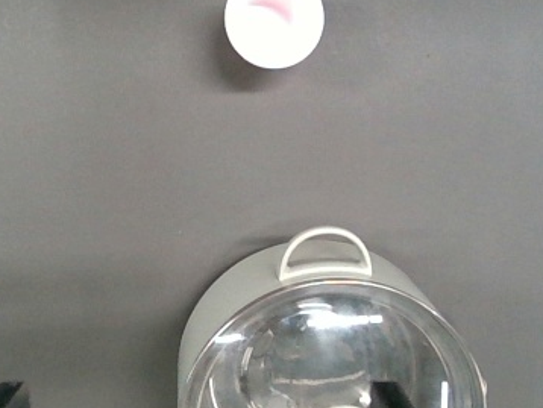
Question: What is the distance between the camera and the point at (204, 254) (inches)? Digits only.
Answer: 22.0

Question: Estimate depth: the point at (373, 337). Give it in inches. Digits only.
Answer: 21.7

Question: What depth would a depth sensor at the camera report for the point at (232, 38) (inches)? Digits only.
Answer: 18.4

Question: How far from the camera would you say the point at (241, 105) is (inches)? Digits only.
Answer: 21.2

